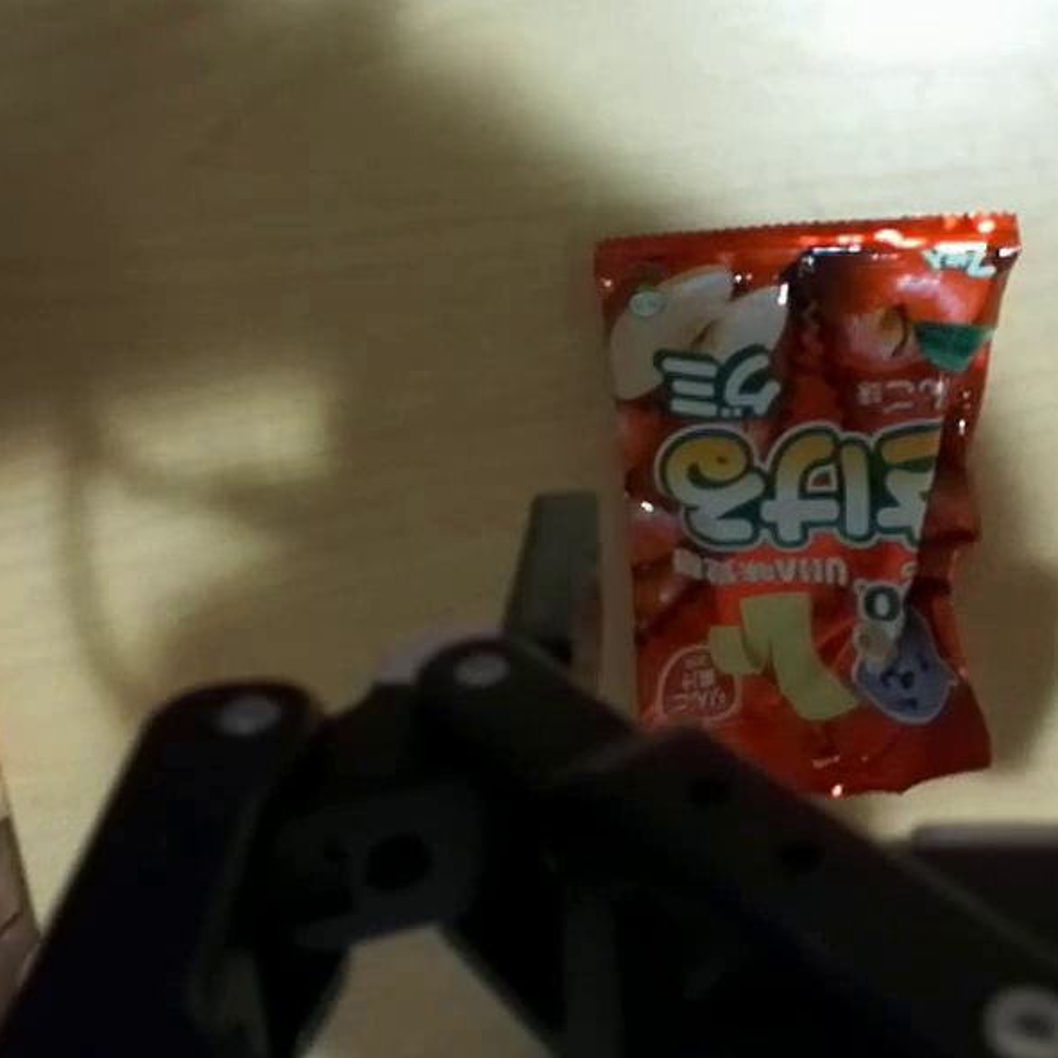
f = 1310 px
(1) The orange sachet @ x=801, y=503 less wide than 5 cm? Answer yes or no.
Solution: no
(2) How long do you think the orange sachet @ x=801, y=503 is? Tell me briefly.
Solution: My estimate is 15.1 cm.
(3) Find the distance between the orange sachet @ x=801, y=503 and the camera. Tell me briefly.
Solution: It's 33.1 cm away.
